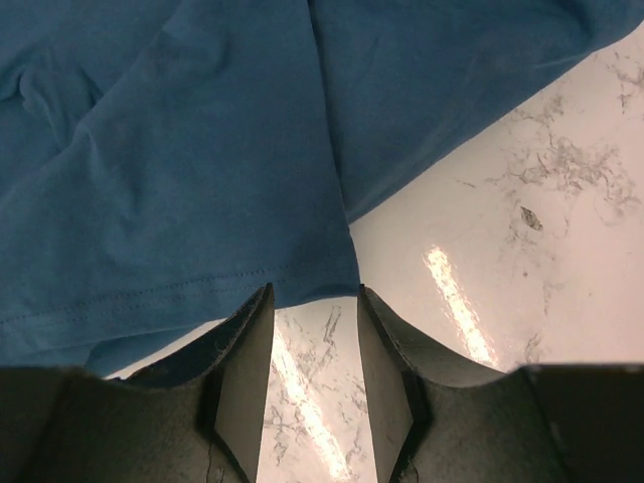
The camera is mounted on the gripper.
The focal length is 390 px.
Estimate the camera's range to the spot at pixel 538,219. Use cm. Number only.
17.5
The spot at pixel 259,62 and the spot at pixel 187,169: distance? Use cm. Number only.
5.3
Which one is deeper in the image, the spot at pixel 259,62 or the spot at pixel 322,323?
spot at pixel 322,323
From this vantage point, how far off is the spot at pixel 640,329? Use cm. Number only.
17.3
Check which of the spot at pixel 343,355 and the spot at pixel 238,353 is farther from the camera.
spot at pixel 343,355
how far away is the spot at pixel 187,169 from the camera in this shot
Use cm. Number only.
16.3
